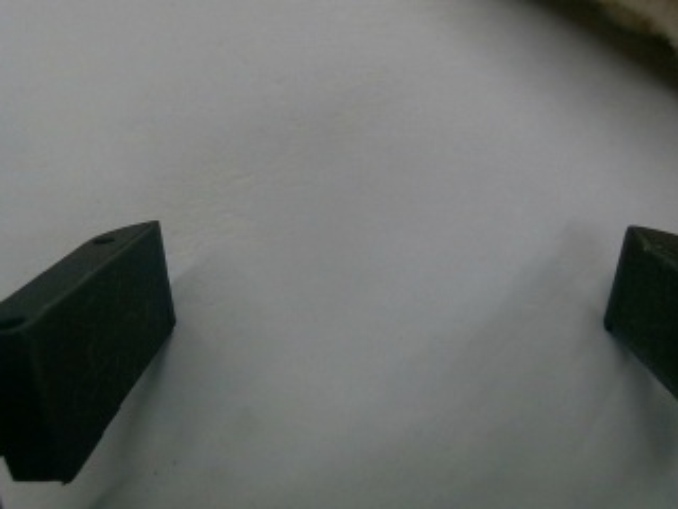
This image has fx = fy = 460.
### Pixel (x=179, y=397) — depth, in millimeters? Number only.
93

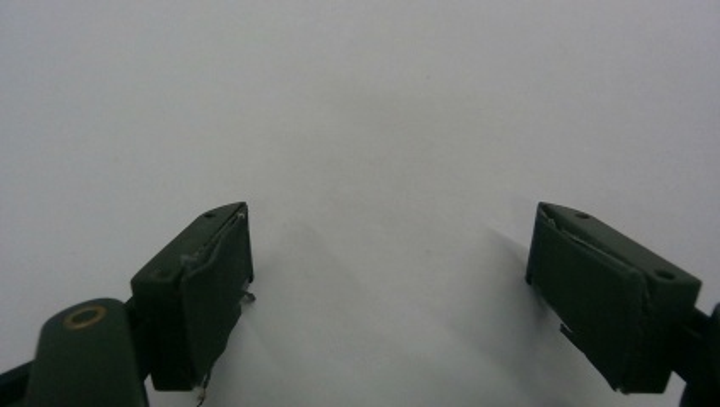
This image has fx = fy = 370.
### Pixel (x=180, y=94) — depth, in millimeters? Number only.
139

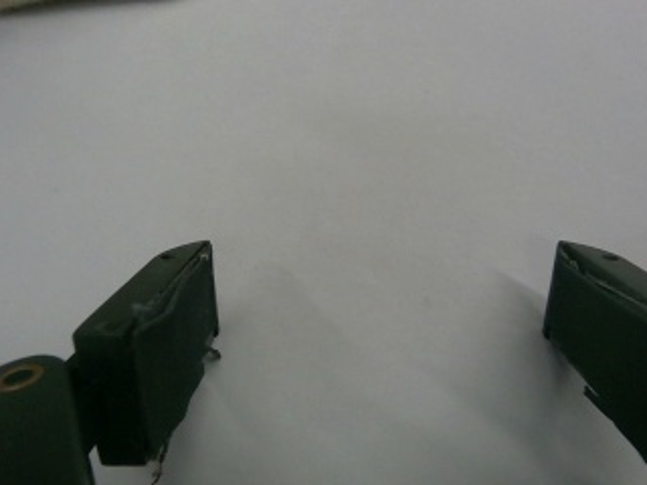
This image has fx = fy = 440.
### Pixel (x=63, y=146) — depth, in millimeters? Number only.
135

